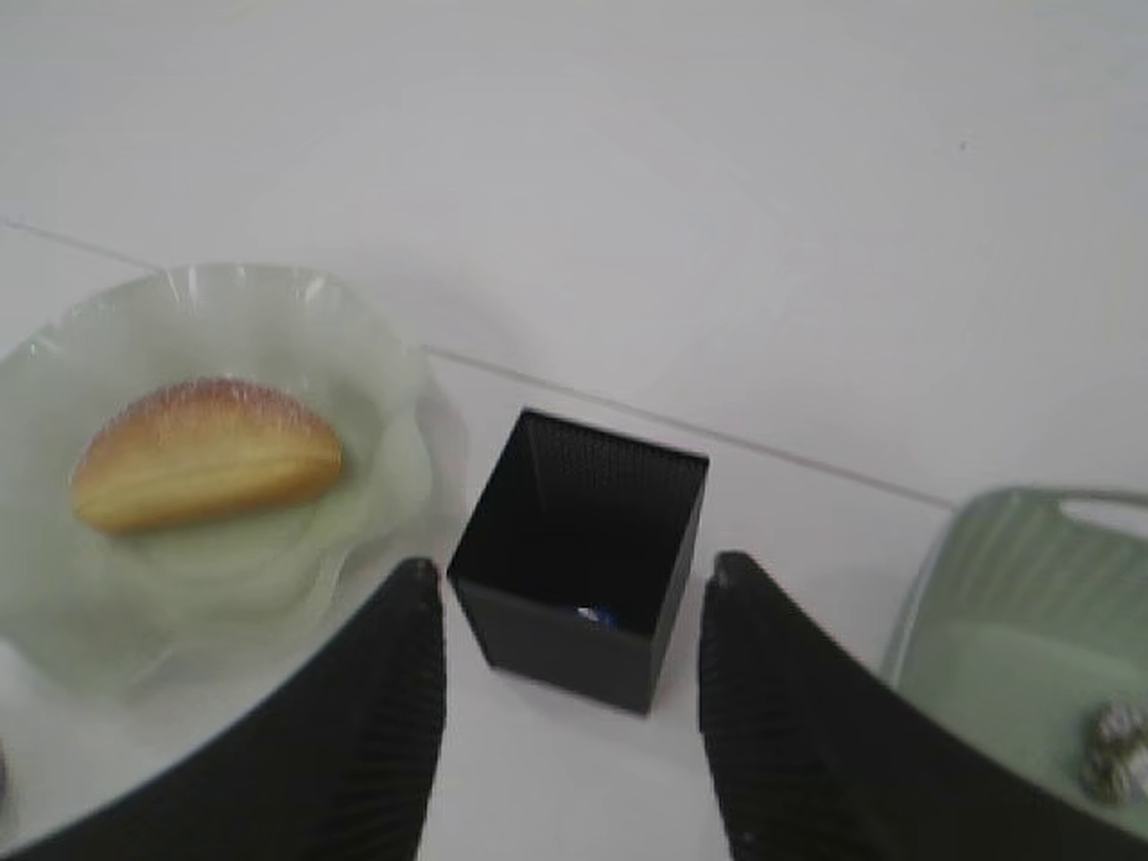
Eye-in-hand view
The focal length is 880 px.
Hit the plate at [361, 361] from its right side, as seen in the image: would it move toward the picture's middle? no
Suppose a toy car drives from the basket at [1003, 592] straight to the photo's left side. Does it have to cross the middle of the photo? yes
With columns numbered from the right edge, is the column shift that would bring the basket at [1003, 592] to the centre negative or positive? positive
